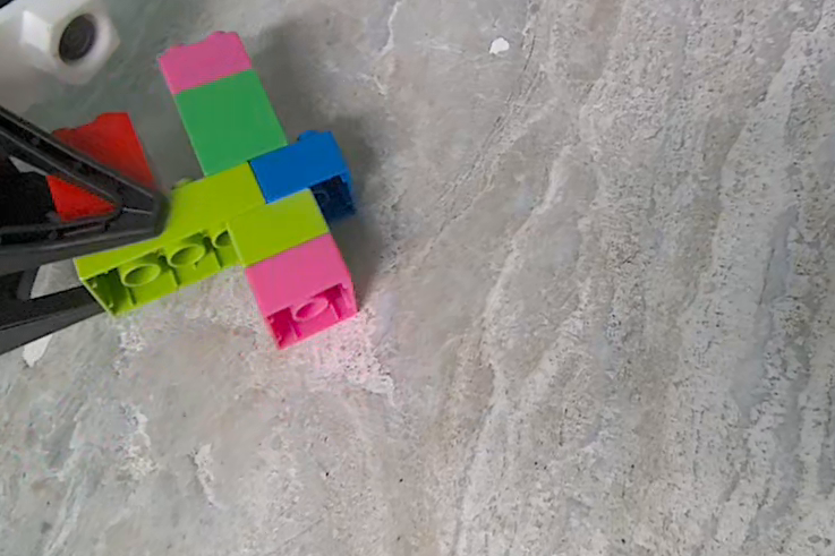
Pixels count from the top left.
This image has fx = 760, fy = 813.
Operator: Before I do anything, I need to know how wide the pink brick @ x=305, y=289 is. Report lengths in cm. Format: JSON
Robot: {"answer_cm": 3.2}
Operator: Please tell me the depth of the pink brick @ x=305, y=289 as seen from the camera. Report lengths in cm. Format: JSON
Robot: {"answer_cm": 26.9}
